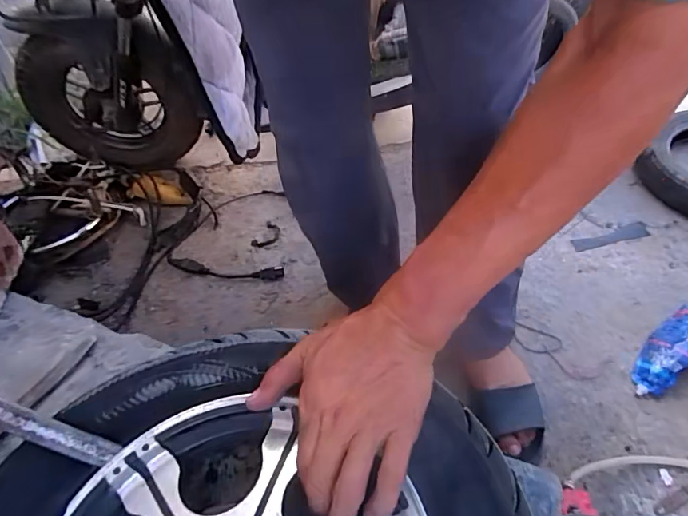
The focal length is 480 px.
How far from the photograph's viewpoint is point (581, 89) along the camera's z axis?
26.8 centimetres

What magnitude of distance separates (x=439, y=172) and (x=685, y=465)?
607mm

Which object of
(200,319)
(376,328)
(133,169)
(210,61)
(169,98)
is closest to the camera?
(376,328)

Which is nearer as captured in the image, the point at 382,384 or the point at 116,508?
the point at 382,384

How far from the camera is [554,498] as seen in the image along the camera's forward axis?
1.219 ft

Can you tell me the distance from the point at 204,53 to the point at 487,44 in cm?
43.7

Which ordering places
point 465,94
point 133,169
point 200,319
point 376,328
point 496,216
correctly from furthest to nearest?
point 133,169
point 200,319
point 465,94
point 376,328
point 496,216

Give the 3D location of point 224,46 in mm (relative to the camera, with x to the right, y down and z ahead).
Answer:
(-187, -335, 788)

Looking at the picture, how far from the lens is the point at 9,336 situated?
54.7cm

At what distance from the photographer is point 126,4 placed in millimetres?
1011

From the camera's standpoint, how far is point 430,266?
33.9 centimetres

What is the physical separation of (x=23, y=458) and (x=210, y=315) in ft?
2.166

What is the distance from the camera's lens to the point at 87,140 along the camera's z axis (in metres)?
1.279

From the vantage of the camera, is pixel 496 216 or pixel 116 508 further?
pixel 116 508

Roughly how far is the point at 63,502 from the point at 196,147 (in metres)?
1.128

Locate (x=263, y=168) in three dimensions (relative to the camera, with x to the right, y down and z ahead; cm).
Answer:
(-21.0, -23.8, 130.5)

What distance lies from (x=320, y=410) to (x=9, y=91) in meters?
1.463

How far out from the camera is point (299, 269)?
106.9 cm

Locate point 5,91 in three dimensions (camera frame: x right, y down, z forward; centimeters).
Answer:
(-91.0, -45.2, 140.4)

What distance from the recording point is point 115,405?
397 mm

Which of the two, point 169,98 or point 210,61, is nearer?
point 210,61

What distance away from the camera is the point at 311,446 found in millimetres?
340

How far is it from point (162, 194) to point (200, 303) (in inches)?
14.52
